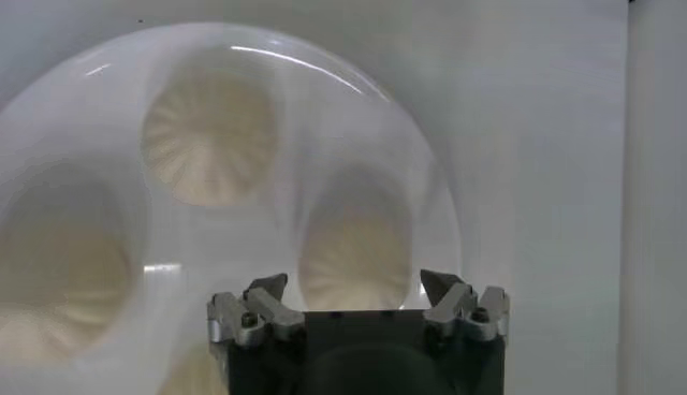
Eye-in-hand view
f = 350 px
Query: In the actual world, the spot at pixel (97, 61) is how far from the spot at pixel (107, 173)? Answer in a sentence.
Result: The distance from the spot at pixel (97, 61) to the spot at pixel (107, 173) is 6.8cm.
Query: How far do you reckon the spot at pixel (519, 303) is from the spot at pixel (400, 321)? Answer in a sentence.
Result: Taking depth into account, the spot at pixel (519, 303) and the spot at pixel (400, 321) are 18.4cm apart.
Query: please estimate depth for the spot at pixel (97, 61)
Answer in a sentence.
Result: From the viewpoint of this photo, the spot at pixel (97, 61) is 20.9cm away.
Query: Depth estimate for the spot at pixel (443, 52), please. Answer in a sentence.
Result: The spot at pixel (443, 52) appears at a camera distance of 27.9cm.
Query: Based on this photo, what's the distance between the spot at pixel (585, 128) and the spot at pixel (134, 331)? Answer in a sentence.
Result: The direct distance between the spot at pixel (585, 128) and the spot at pixel (134, 331) works out to 38.9cm.
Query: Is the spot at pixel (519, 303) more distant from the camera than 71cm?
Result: no
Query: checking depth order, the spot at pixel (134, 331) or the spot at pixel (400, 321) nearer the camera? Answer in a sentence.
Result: For the spot at pixel (134, 331) versus the spot at pixel (400, 321), closer to the camera is the spot at pixel (400, 321).
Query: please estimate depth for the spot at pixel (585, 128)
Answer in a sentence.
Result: From the look of it, the spot at pixel (585, 128) is 30.5cm from the camera.
